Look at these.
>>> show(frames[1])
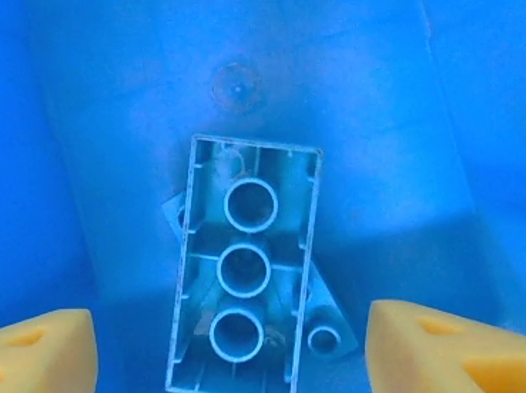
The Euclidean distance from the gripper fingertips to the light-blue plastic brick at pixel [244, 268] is 5 cm.
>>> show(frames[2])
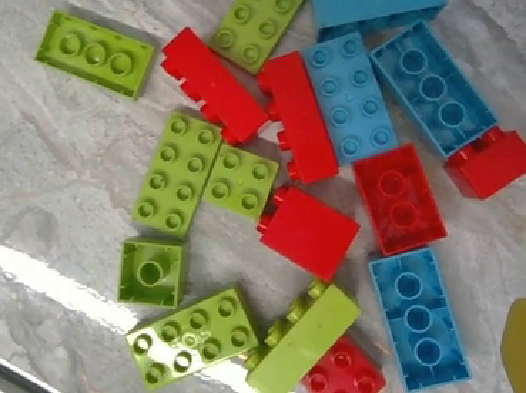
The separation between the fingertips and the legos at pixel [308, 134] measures 18 cm.
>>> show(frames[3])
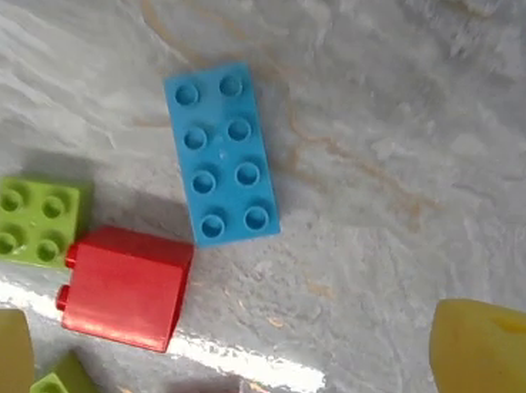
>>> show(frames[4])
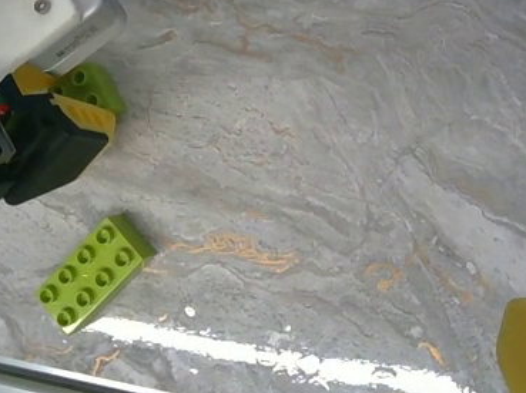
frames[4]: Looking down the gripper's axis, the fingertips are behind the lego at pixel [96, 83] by 22 cm.
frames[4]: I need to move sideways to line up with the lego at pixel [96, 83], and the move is 7 cm to the left.
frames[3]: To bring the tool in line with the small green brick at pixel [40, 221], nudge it left.
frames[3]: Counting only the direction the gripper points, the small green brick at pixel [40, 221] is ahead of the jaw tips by 10 cm.
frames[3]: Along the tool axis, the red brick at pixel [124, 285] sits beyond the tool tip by 8 cm.
